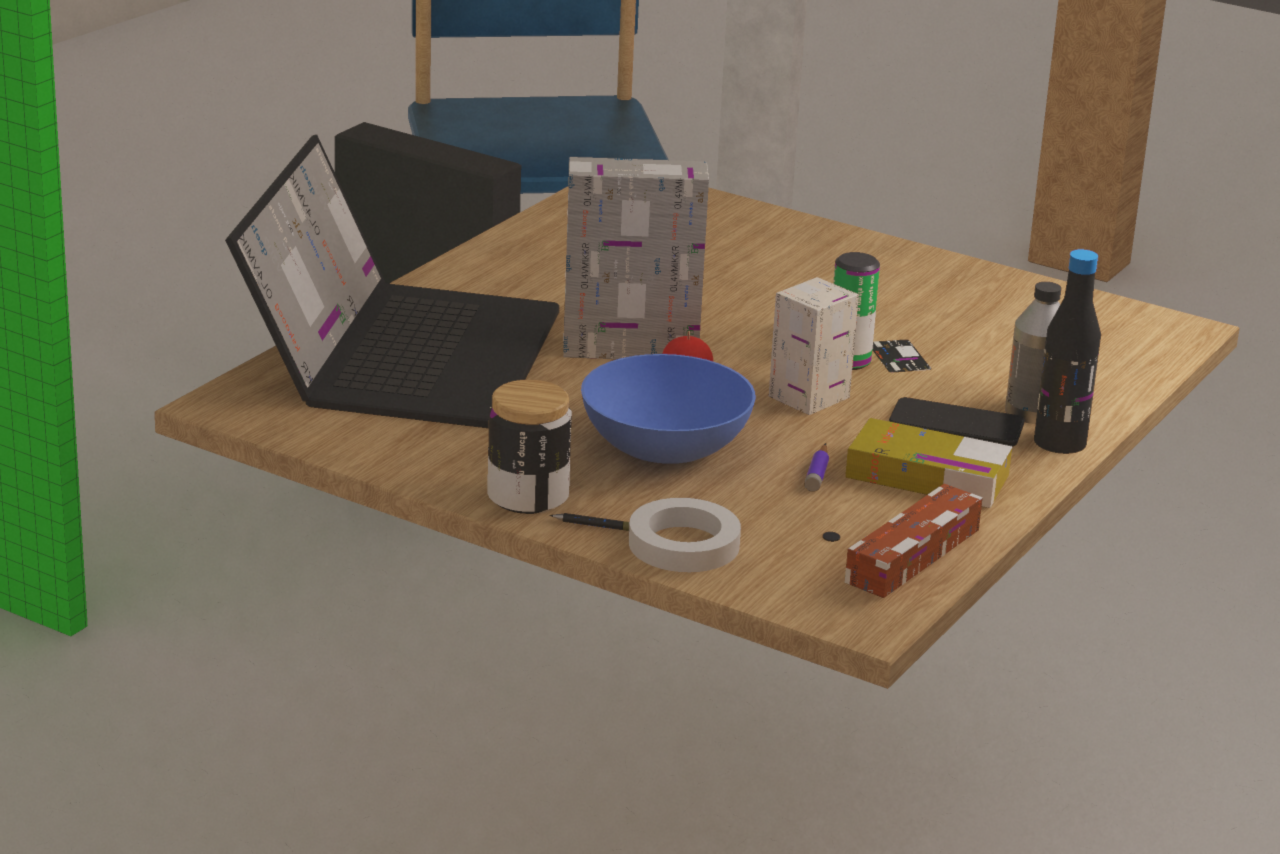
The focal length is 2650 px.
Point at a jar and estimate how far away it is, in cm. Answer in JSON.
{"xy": [529, 446], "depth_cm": 276.8}
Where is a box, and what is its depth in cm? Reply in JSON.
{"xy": [913, 540], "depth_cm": 271.0}
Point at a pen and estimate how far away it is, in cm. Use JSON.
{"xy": [593, 521], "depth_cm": 278.7}
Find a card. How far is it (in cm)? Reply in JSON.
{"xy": [899, 356], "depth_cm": 320.0}
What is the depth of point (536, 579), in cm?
428.5
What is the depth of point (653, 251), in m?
3.098
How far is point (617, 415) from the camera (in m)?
2.990
